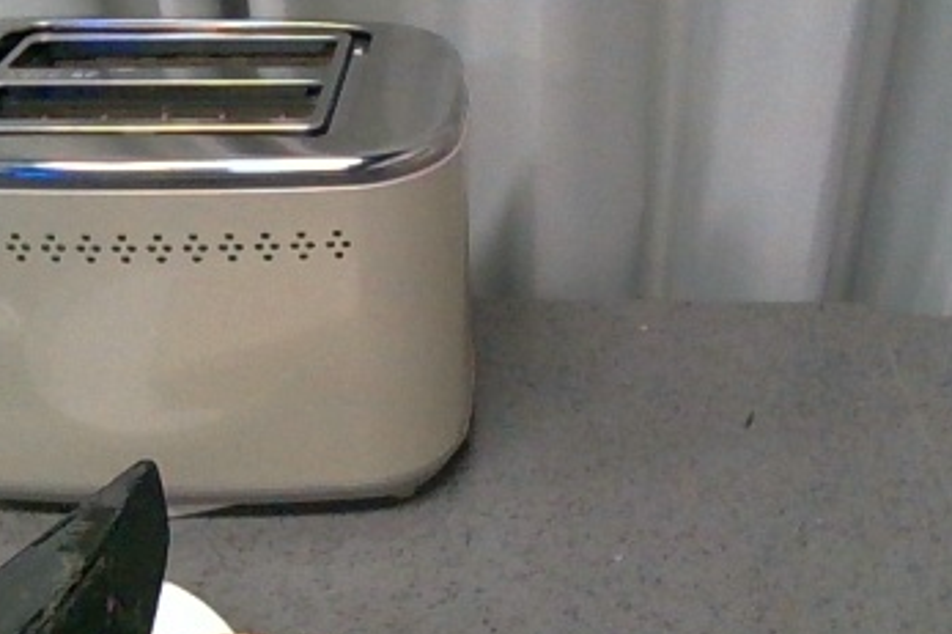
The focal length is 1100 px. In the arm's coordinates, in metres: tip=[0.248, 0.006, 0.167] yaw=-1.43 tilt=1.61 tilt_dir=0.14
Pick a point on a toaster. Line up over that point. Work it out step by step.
Toaster: pixel (168, 245)
Spot straight below the gripper: below the image
Error right in the image ~ -0.137 m
Error up in the image ~ 0.284 m
Image right, in the arm's axes = (cos(yaw), sin(yaw)) = (cos(-1.43), sin(-1.43)) = (0.140, -0.990)
Image up, in the arm's axes = (-sin(yaw), cos(yaw)) = (0.990, 0.140)
Move = error right * image right + error up * image up = -0.137 * (0.140, -0.990) + 0.284 * (0.990, 0.140) = (0.262, 0.175) m
Goal = tip + move = (0.248, 0.006) + (0.262, 0.175) = (0.510, 0.181) m
Distance to move = sqrt(0.262**2 + 0.175**2) = 0.315 m
Lined up to begin with (within 0.02 m)? 0.315 >= 0.02, so no
